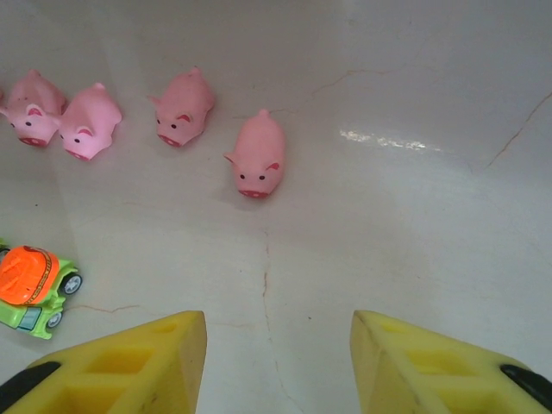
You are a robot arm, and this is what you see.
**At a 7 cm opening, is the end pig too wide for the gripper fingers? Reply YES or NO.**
NO

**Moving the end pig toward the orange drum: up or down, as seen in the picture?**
down

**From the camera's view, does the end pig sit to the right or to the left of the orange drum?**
right

